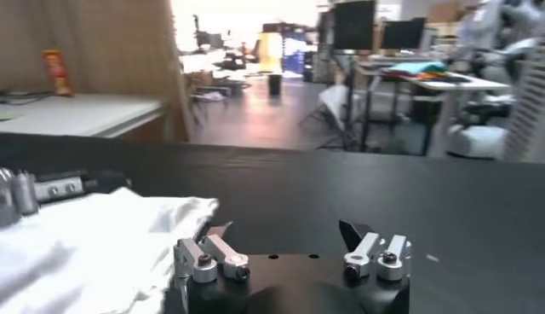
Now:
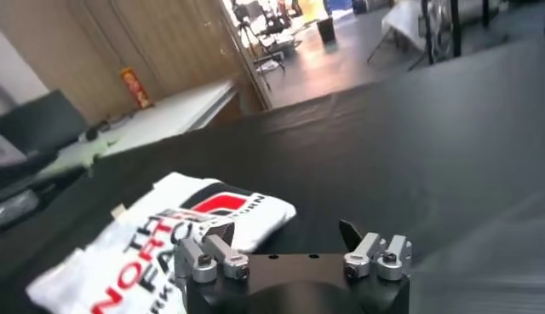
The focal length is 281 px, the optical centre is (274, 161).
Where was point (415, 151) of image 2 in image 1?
[260, 210]
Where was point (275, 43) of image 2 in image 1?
[226, 78]
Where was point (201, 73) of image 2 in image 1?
[136, 83]
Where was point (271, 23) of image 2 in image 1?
[229, 59]
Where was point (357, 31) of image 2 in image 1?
[300, 95]
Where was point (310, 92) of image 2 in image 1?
[244, 134]
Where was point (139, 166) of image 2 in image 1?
[23, 155]
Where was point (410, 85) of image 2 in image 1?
[287, 159]
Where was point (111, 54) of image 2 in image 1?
[42, 28]
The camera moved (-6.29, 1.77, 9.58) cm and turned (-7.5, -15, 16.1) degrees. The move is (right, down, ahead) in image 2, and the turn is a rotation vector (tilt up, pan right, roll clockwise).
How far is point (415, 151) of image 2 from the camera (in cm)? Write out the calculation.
Match in image 1: (260, 210)
Lens distortion: small
Without the rotation = (260, 210) rotated by (7.5, 15, -16.1) degrees = (343, 165)
Parallax in x = 343 − 415 = -72 px
Pixels from centre = 343 − 274 = 69 px
Depth = (focal length × move right − pixels from centre × move ahead) / parallax = (281 × (-6.29) − 69 × 9.58) / (-72) = (-1767.49 − 661.02) / (-72) = -2428.51 / (-72) = 33.7 cm
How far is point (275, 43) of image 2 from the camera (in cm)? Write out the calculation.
Match in image 1: (226, 78)
Lens distortion: small
Without the rotation = (226, 78) rotated by (7.5, 15, -16.1) degrees = (272, 46)
Parallax in x = 272 − 275 = -3 px, too small to triangulate
Depth by eye ≈ 545.2 cm
